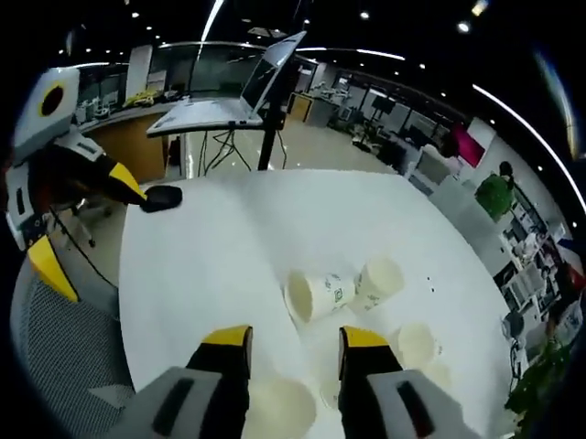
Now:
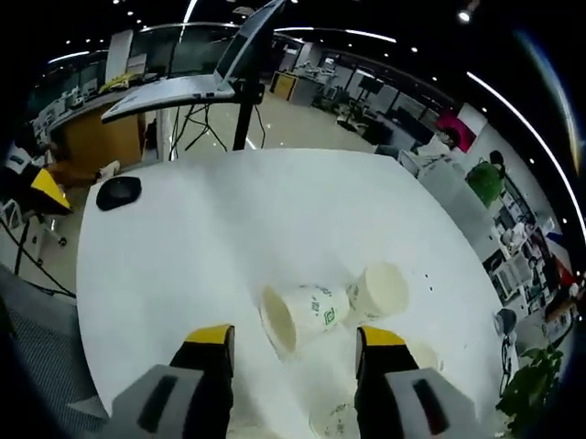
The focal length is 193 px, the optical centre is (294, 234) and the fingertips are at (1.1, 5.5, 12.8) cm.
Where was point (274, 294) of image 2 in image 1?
[296, 275]
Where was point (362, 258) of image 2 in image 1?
[367, 253]
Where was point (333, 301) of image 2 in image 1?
[342, 285]
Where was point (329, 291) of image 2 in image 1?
[338, 276]
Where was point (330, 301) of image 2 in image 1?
[339, 284]
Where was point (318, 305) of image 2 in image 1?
[329, 285]
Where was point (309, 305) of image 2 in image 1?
[323, 283]
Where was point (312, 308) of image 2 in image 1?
[325, 286]
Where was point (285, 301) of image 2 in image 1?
[305, 276]
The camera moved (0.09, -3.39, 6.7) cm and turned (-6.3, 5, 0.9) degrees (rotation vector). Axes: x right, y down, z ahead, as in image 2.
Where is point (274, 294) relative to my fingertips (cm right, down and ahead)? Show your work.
In image 1: (296, 275)
Lens distortion: small
Without the rotation = (296, 275) rotated by (6.3, -5, -0.9) degrees = (280, 253)
Shift in y = 253 - 294 = -41 px
Pixels from centre = 253 - 234 = 19 px
Depth = (focal length · move down - pixels from centre · move ahead) / shift = (193 · (-3.39) - 19 · 6.7) / (-41) = (-654.27 - 127.3) / (-41) = -781.57 / (-41) = 19.1 cm
Right of the camera ≈ -2.0 cm
Down from the camera ≈ 6.2 cm
From the fingertips = (right, down, depth) - fingertips = (-2.0, 6.2, 19.1) - (1.1, 5.5, 12.8) = (-3.1, 0.7, 6.3) cm
Between the fingers? no
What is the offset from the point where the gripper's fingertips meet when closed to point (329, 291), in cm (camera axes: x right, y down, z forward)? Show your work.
In image 1: (338, 276)
Lens distortion: small
Without the rotation = (338, 276) rotated by (6.3, -5, -0.9) degrees = (320, 253)
Shift in y = 253 - 291 = -38 px
Pixels from centre = 253 - 234 = 19 px
Depth = (focal length · move down - pixels from centre · move ahead) / shift = (193 · (-3.39) - 19 · 6.7) / (-38) = (-654.27 - 127.3) / (-38) = -781.57 / (-38) = 20.6 cm
Right of the camera ≈ 3.9 cm
Down from the camera ≈ 6.4 cm
From the fingertips = (right, down, depth) - fingertips = (3.9, 6.4, 20.6) - (1.1, 5.5, 12.8) = (2.8, 0.9, 7.8) cm
Between the fingers? no
